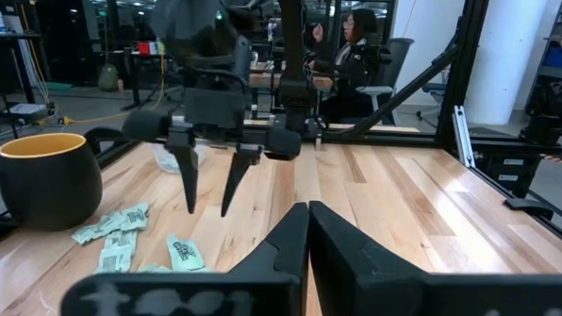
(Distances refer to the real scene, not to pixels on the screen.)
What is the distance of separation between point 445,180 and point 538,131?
38.7 centimetres

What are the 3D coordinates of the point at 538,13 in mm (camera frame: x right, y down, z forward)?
(3265, -1826, 3824)

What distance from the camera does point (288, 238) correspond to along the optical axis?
75 millimetres

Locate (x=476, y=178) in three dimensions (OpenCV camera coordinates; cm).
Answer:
(39.4, 4.2, 60.6)

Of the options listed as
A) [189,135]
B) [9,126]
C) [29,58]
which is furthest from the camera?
[29,58]

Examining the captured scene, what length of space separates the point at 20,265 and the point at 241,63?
1.080 feet

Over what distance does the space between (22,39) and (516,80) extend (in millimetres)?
5844

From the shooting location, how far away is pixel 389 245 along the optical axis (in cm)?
39.4

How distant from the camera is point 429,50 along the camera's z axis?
4.351 meters

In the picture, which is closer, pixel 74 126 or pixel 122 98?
pixel 74 126

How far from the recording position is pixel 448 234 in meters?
0.423

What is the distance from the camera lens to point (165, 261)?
1.136ft

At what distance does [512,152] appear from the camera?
770 mm

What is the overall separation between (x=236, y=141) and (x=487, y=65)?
190.70 inches

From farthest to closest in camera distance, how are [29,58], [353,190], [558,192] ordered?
1. [29,58]
2. [558,192]
3. [353,190]

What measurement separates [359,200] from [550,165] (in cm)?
348.2

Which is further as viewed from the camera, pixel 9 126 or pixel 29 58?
pixel 29 58

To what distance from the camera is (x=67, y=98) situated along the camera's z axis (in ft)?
13.669

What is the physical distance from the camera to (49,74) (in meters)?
4.063

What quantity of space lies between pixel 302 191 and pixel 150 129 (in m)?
0.281

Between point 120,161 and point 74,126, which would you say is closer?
point 120,161

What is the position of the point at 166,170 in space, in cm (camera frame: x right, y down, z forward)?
(-21.4, 2.3, 57.1)

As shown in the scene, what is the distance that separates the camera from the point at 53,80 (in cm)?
419.6
